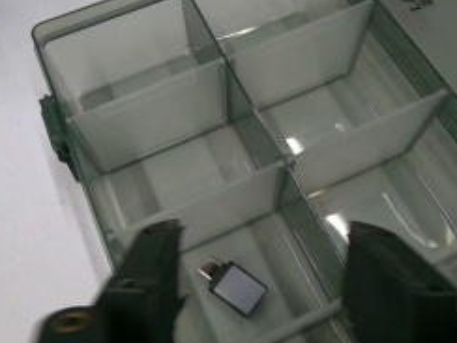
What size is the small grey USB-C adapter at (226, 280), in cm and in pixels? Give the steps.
Real span ≈ 2.7 cm
Edge pixels: (205, 264), (257, 303)
Apparent span = √((257 − 205)² + (303 − 264)²) = 65 px
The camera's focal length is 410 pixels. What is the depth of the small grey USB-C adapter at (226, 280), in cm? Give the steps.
Distance = focal length × real span / apparent span = 410 × 2.7 / 65 = 17.0 cm
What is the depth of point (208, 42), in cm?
16.5
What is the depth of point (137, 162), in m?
0.185
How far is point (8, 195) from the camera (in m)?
0.185
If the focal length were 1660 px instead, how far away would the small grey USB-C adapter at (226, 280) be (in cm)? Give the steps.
Distance = focal length × real span / apparent span = 1660 × 2.7 / 65 = 69.0 cm
